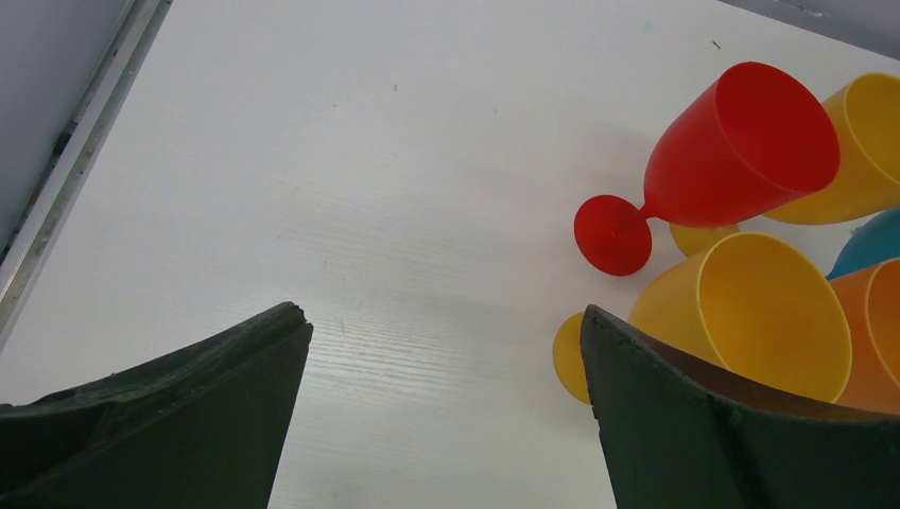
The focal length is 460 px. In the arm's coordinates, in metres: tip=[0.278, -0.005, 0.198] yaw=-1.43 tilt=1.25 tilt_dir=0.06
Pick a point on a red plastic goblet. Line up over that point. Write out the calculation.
Red plastic goblet: at (773, 122)
Spot straight below the gripper: (393, 373)
Error right in the picture: about 0.214 m
Error up in the picture: about 0.141 m
Picture right, in the arm's axes = (cos(yaw), sin(yaw)) = (cos(-1.43), sin(-1.43)) = (0.140, -0.990)
Picture up, in the arm's axes = (-sin(yaw), cos(yaw)) = (0.990, 0.140)
Move = error right * picture right + error up * picture up = 0.214 * (0.140, -0.990) + 0.141 * (0.990, 0.140) = (0.170, -0.192) m
Goal = tip + move = (0.278, -0.005) + (0.170, -0.192) = (0.448, -0.197) m
Length of the move = sqrt(0.170^2 + (-0.192)^2) = 0.256 m
Already lined up (within 0.02 m)? 0.256 >= 0.02, so no
